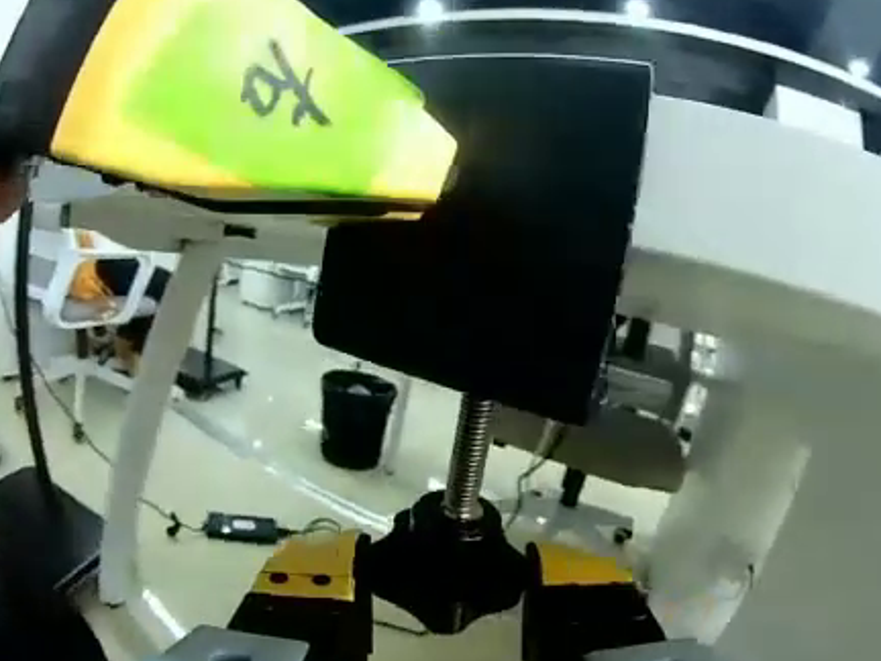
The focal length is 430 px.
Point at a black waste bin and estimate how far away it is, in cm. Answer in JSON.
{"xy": [357, 398], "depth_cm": 134.6}
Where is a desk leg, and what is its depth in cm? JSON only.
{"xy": [198, 266], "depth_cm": 51.8}
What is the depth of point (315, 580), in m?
0.079
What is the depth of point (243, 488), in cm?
106.7
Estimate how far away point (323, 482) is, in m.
1.231
